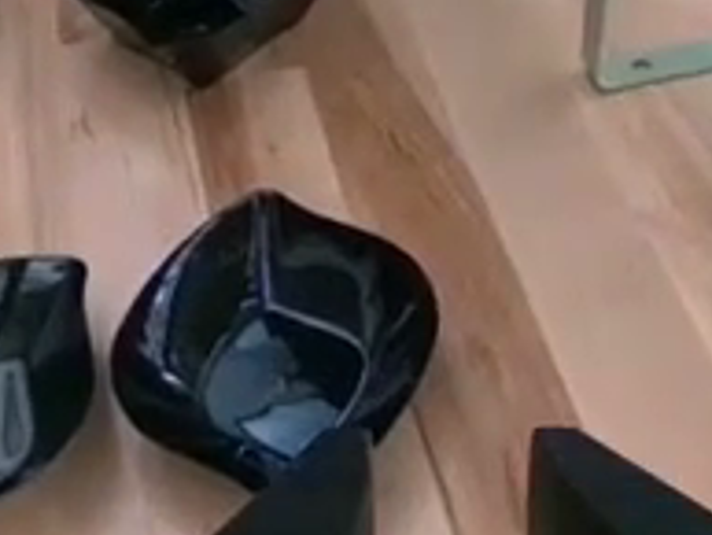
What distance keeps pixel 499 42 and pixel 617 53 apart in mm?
44

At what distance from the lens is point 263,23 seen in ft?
1.44

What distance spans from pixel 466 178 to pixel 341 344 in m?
0.09

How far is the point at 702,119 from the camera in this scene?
41.1 cm

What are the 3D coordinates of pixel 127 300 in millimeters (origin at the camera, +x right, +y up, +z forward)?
(-71, -10, 371)

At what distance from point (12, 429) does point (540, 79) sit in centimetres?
22.3

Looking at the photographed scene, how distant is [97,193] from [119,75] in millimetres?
63

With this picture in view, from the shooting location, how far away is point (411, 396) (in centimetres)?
31.7

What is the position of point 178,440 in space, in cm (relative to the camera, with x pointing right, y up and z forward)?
(-4.6, -4.5, 31.1)

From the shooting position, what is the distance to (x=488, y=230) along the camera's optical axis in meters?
0.38

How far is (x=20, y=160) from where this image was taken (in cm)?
41.7

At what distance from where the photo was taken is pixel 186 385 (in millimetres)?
319

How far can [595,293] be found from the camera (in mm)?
362

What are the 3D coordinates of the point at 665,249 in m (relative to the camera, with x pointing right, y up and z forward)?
(0.096, 0.006, 0.372)

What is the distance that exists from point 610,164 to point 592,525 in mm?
326

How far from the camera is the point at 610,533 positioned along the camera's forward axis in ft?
0.27

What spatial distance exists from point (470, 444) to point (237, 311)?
2.97 inches

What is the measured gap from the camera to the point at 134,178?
408 millimetres
